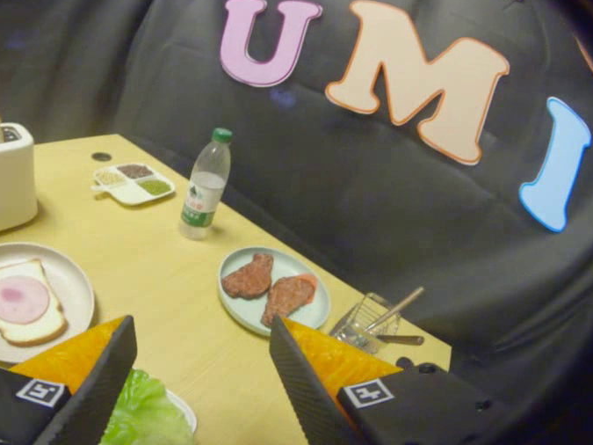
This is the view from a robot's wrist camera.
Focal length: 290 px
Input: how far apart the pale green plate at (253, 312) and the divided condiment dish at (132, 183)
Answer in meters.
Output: 0.410
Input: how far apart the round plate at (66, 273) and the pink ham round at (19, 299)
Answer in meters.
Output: 0.087
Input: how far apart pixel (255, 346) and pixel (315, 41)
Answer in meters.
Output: 0.657
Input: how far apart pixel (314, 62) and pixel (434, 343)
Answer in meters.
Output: 0.739
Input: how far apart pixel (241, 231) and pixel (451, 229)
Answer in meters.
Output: 0.446
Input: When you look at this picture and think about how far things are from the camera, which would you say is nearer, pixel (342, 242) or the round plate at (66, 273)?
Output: round plate at (66, 273)
